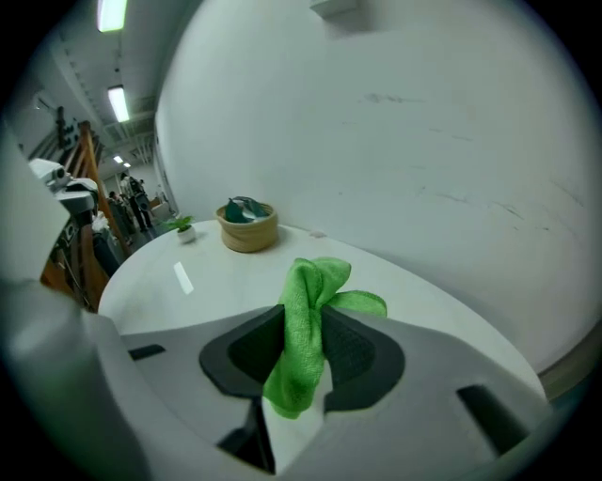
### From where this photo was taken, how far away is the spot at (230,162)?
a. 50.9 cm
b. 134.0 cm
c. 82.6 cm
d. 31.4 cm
a

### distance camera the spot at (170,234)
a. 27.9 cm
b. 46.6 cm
b

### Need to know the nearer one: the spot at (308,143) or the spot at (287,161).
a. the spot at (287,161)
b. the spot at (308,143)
b

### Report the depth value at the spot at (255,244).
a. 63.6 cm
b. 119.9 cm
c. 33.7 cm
c

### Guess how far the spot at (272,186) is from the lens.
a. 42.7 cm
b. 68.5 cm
a

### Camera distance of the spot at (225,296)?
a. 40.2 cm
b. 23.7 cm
b

